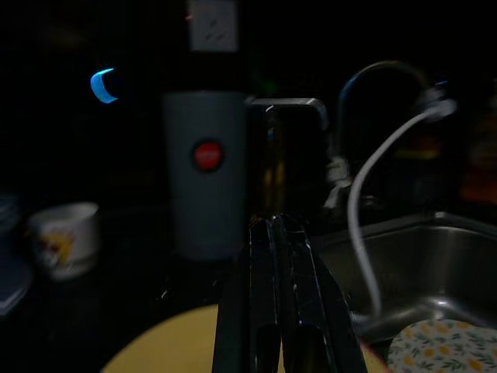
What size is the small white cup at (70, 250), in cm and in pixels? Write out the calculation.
Actual size ≈ 10.1 cm
Endpoints: (60, 206), (76, 276)
Size in pixels = √((76 − 60)² + (276 − 206)²) = 72 px
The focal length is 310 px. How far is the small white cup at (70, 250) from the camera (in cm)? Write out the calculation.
Distance = focal length × actual size / size in pixels = 310 × 10.1 / 72 = 43.5 cm
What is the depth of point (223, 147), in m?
0.421
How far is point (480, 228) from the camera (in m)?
0.642
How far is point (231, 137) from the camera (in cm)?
42.4
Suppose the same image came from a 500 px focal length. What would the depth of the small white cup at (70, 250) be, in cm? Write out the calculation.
Distance = focal length × actual size / size in pixels = 500 × 10.1 / 72 = 70.1 cm
